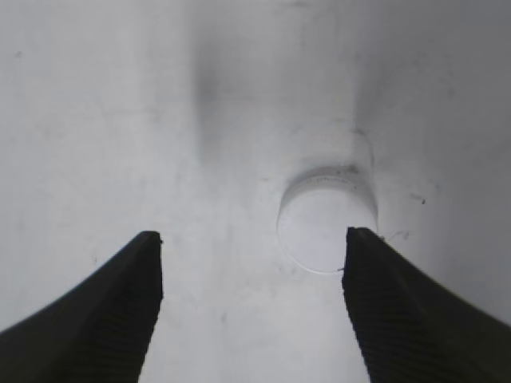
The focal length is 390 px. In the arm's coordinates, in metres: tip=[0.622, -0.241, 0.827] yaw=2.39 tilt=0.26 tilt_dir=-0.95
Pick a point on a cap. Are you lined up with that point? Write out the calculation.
Cap: pixel (326, 223)
Where the gripper would land: (276, 204)
Offset right in the picture ≈ 0.020 m
Offset up in the picture ≈ -0.004 m
Picture right, in the arm's axes = (cos(yaw), sin(yaw)) = (cos(2.39), sin(2.39)) = (-0.731, 0.683)
Picture up, in the arm's axes = (-sin(yaw), cos(yaw)) = (-0.683, -0.731)
Move = offset right × picture right + offset up × picture up = 0.020 × (-0.731, 0.683) + (-0.004) × (-0.683, -0.731) = (-0.012, 0.017) m
Target = tip + move = (0.622, -0.241) + (-0.012, 0.017) = (0.610, -0.224) m
Distance to move = √((-0.012)² + 0.017²) = 0.021 m
Lined up (within 0.02 m)? 0.021 ≥ 0.02, so no
